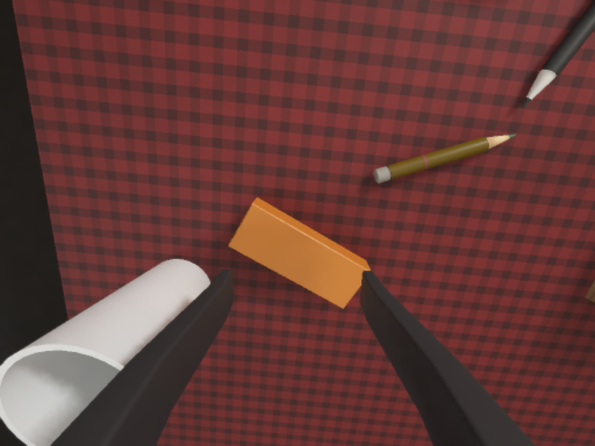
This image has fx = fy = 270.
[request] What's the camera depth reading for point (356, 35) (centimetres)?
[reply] 16.6 cm
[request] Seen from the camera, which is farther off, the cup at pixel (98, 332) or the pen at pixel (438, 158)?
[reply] The pen
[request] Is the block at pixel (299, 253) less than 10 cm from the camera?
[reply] No
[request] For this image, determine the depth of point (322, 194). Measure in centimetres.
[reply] 19.6 cm
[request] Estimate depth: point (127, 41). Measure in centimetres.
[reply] 17.0 cm
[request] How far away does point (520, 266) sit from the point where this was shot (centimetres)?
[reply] 20.9 cm
